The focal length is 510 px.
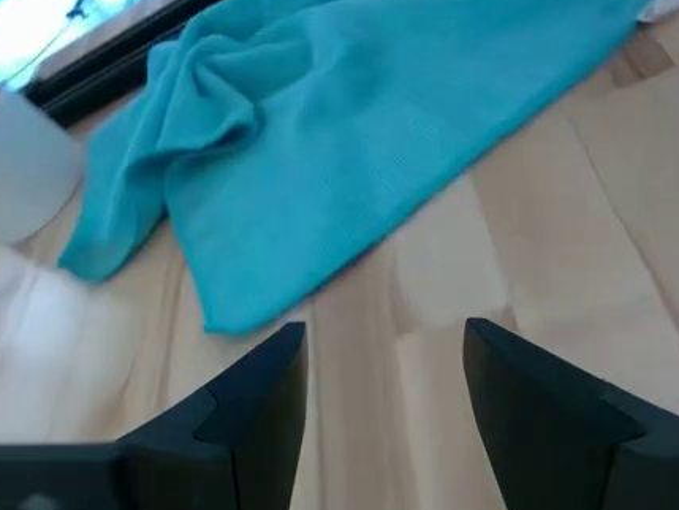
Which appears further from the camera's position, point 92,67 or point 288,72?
point 92,67

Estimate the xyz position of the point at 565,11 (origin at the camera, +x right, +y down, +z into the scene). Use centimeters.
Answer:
(10.7, -11.5, 24.1)

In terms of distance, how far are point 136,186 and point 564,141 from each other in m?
0.23

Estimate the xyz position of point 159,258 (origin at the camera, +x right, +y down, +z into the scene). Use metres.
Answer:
(-0.101, 0.002, 0.286)

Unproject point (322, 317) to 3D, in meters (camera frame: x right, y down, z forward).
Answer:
(-0.007, 0.026, 0.214)

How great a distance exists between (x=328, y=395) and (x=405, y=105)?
148 millimetres

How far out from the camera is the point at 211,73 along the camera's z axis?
1.005ft

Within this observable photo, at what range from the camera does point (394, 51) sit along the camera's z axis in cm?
27.8

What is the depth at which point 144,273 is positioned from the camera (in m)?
0.28

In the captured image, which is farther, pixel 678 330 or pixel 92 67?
pixel 92 67

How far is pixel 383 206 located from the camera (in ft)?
0.75

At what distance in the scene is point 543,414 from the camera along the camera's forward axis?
2.87 inches

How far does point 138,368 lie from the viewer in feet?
0.81

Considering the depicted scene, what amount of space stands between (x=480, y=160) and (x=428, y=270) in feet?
0.18

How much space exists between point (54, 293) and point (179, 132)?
0.424ft

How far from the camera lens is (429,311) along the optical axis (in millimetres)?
193

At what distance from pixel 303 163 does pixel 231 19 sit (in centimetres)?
14.0

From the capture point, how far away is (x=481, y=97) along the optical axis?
23.7 cm

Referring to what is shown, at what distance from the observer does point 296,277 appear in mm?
227

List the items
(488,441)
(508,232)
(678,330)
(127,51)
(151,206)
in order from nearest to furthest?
(488,441), (678,330), (508,232), (151,206), (127,51)

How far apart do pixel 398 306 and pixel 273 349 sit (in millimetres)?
116

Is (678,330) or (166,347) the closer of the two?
(678,330)

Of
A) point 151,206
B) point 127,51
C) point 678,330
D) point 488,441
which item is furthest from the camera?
point 127,51
